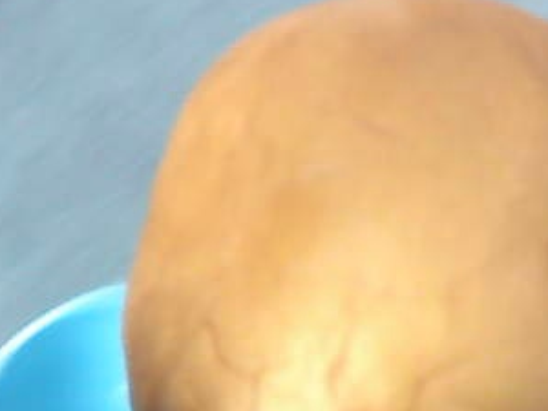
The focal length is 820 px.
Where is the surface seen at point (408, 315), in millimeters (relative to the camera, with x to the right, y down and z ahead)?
(13, 11, 80)

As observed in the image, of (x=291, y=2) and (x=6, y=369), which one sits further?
(x=291, y=2)

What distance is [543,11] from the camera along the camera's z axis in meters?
0.288

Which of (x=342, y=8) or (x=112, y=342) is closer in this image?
(x=342, y=8)

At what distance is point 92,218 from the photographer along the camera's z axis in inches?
11.49

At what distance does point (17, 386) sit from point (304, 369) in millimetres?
191

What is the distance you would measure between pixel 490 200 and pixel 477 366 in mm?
17

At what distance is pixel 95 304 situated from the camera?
240 mm

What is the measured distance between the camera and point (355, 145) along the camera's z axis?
8.5 centimetres

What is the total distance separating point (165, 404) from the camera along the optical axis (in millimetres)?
90

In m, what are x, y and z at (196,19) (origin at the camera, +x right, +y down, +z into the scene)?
(-0.026, -0.062, 0.291)

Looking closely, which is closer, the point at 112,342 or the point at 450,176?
the point at 450,176

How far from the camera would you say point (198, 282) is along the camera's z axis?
88 mm

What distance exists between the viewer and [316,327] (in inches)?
3.17

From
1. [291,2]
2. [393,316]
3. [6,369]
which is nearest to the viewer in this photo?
[393,316]

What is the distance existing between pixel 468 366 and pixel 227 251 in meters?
0.028

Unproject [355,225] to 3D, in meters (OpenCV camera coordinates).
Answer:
(0.008, 0.002, 0.082)

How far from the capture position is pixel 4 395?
248 millimetres

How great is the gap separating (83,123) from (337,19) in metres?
0.209

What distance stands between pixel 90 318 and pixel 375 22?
0.172 metres

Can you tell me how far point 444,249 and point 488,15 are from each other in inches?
1.22

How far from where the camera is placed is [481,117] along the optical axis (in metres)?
0.086

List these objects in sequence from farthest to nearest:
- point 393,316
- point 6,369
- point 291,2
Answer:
point 291,2, point 6,369, point 393,316
